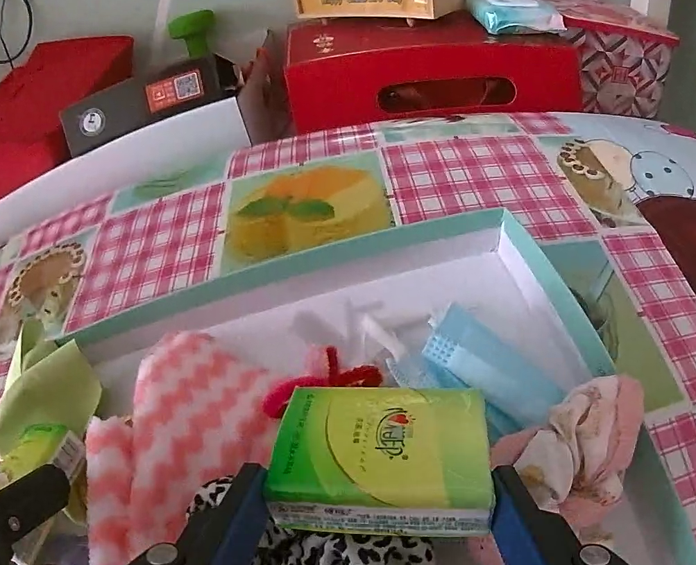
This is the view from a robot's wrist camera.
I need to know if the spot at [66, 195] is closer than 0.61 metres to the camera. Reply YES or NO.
YES
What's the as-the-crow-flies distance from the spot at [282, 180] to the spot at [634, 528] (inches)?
12.1 inches
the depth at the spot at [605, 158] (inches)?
11.4 inches
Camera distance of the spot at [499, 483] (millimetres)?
97 millimetres
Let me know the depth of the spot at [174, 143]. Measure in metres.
0.399 metres
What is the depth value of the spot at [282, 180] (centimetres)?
31.6 centimetres
